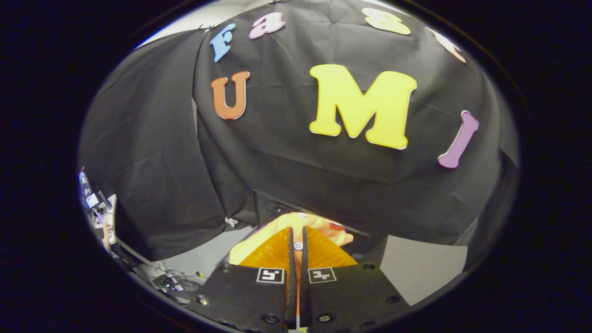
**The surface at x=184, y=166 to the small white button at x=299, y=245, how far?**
105.0 centimeters

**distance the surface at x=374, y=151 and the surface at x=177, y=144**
108.7 centimeters

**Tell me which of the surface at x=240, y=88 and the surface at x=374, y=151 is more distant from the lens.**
the surface at x=240, y=88

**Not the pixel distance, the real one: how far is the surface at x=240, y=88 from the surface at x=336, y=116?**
51.8 centimeters

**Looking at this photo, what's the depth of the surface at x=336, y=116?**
49.8 centimeters

